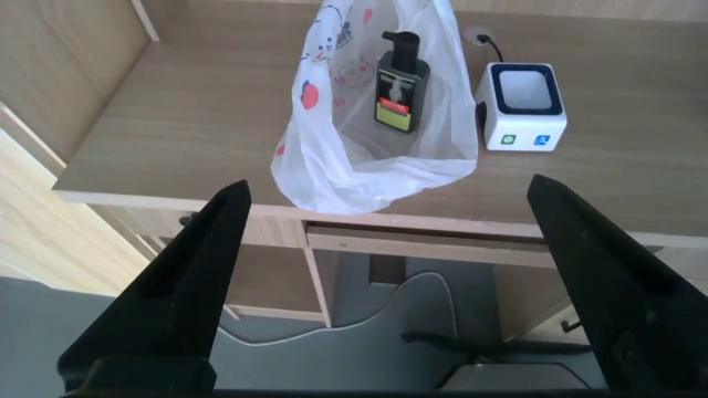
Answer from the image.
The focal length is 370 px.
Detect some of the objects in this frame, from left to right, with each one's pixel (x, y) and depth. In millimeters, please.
1. white plastic bag: [332, 156]; 370 mm
2. black pump bottle: [402, 77]; 461 mm

